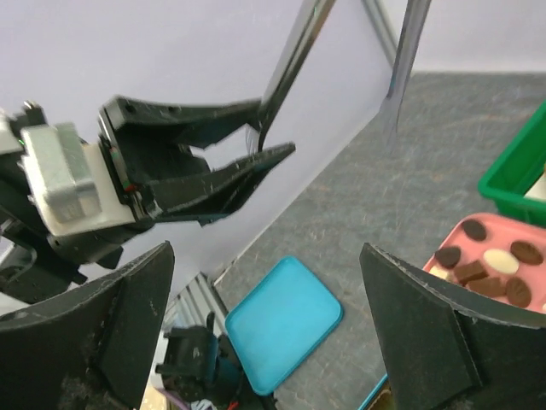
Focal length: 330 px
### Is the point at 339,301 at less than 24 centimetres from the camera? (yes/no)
no

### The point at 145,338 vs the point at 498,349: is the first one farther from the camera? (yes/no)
yes

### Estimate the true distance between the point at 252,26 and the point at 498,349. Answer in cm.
72.8 centimetres

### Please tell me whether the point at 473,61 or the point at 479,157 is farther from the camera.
the point at 473,61

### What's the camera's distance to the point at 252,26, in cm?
67.2 centimetres

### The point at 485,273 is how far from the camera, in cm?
41.5 centimetres

